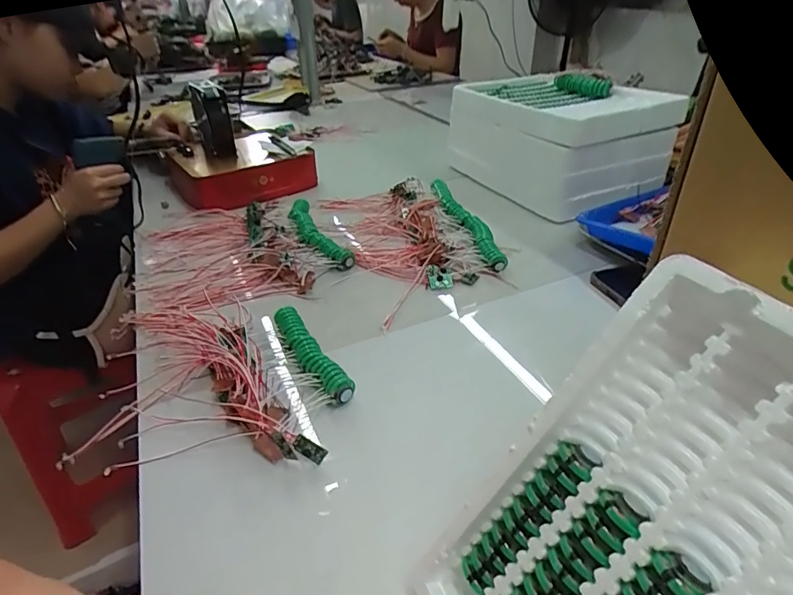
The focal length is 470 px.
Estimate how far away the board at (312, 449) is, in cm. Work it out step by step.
Edge pixels: (294, 439), (324, 458)
Real size ≈ 3.0 cm
Size in the image = √((324 - 294)² + (458 - 439)²) = 36 px
Depth = focal length · real size / size in the image = 470 · 3.0 / 36 = 39.2 cm
